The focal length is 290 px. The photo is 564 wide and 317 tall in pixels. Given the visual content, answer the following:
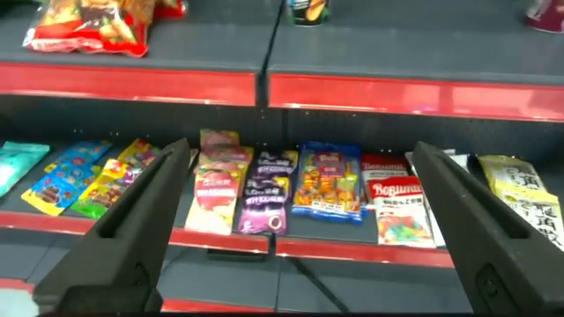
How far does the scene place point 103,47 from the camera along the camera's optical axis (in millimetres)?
388

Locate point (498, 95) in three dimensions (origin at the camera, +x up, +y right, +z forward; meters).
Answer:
(0.081, 0.253, 0.336)

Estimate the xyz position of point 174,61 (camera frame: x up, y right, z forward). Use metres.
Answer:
(0.134, -0.140, 0.374)

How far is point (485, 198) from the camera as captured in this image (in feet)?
0.310

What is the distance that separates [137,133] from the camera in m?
0.871

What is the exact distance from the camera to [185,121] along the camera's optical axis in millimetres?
825

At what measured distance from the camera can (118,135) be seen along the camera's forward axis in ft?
2.897

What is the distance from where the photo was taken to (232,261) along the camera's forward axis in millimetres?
1019

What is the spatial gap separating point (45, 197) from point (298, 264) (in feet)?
2.513

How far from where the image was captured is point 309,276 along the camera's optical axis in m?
0.990

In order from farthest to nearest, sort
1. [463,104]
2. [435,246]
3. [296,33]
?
[435,246] → [296,33] → [463,104]

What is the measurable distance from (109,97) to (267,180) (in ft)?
1.420

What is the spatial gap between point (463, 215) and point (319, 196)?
23.86 inches

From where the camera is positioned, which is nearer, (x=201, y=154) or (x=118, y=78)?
(x=118, y=78)

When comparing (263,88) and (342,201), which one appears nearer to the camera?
(263,88)

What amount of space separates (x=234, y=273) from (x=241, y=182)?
0.423m

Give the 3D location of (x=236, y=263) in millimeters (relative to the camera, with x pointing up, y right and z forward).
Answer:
(-349, -160, 1015)

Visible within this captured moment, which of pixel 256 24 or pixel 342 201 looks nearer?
pixel 256 24

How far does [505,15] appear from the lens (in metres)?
0.473

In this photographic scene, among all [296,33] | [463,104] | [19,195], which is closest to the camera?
[463,104]

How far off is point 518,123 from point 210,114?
80.3 cm

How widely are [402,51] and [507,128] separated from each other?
0.549m

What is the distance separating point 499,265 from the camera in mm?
78
